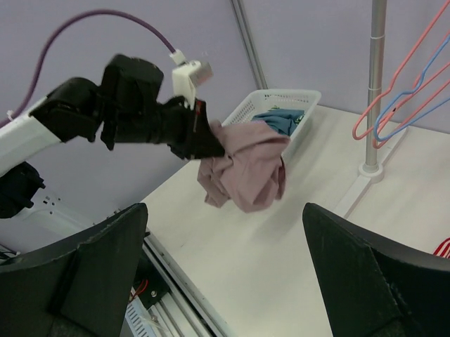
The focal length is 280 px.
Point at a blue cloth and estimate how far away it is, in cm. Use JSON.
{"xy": [283, 121], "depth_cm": 81.0}
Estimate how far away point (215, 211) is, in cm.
77.9
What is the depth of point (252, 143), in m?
0.484
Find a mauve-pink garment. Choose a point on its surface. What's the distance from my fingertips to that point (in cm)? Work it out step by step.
Where the fingertips would meet: pixel (224, 207), depth ~ 14.9 cm
Mauve-pink garment: pixel (249, 175), depth ~ 49.5 cm
Forward = object depth - fingertip depth = 49.5 - 14.9 = 34.6 cm
Right of the fingertips ~ 4.0 cm
Down from the fingertips ~ -1.2 cm
Straight-line distance = sqrt(forward**2 + right**2 + down**2) = sqrt(34.6**2 + 4.0**2 + (-1.2)**2) = 34.9 cm
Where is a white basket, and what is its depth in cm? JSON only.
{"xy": [260, 101], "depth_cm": 97.9}
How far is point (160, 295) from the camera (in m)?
0.643
